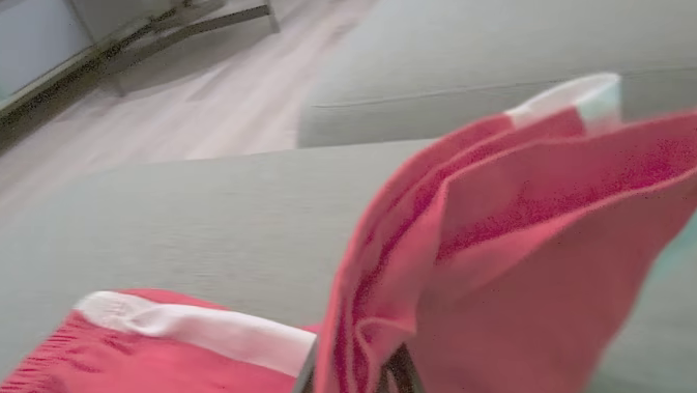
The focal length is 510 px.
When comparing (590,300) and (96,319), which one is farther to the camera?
(96,319)

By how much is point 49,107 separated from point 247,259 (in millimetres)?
2629

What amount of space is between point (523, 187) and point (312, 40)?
213.1 centimetres

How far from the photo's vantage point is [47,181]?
170.2cm

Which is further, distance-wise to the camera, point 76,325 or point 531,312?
point 76,325

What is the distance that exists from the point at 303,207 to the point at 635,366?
225 mm

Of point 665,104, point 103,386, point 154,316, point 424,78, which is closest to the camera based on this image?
point 103,386

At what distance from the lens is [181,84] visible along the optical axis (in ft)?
7.16

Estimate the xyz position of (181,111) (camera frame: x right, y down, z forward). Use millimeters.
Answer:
(-590, -291, 1893)

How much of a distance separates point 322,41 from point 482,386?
2065 millimetres

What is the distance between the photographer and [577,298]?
0.13 m

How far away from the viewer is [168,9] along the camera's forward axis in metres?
2.98

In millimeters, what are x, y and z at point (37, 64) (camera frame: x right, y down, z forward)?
(-1309, -545, 2270)

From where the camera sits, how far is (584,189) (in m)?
0.12

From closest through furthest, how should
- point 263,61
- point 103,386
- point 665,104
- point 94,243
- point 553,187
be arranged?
point 553,187 < point 103,386 < point 94,243 < point 665,104 < point 263,61

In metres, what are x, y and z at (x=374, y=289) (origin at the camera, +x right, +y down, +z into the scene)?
(0.005, 0.018, 0.099)

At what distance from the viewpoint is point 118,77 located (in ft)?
8.37

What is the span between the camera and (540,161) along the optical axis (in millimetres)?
116

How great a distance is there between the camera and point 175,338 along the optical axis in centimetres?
21.4

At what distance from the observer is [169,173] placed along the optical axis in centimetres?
49.1

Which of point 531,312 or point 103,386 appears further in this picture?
point 103,386

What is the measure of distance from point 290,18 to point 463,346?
258.3 centimetres

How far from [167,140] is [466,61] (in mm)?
1330
